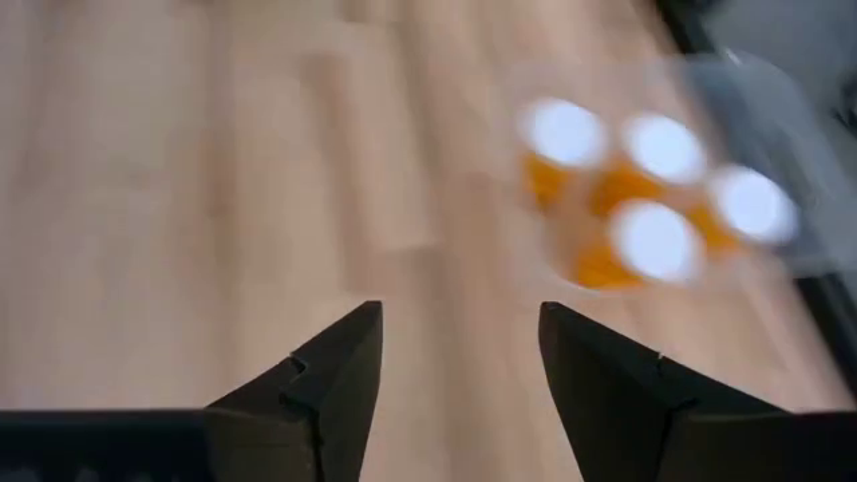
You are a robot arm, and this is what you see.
**Question:** If only the left half of the picture were blacked out, would the round white cap near <664, 149> be mostly blacked out too? Answer in JSON.
**Answer:** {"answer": "no"}

**Question:** To look directly at the small bottle near <564, 133>, should a person facing the camera head-on turn right or left? Answer in JSON.
**Answer:** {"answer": "left"}

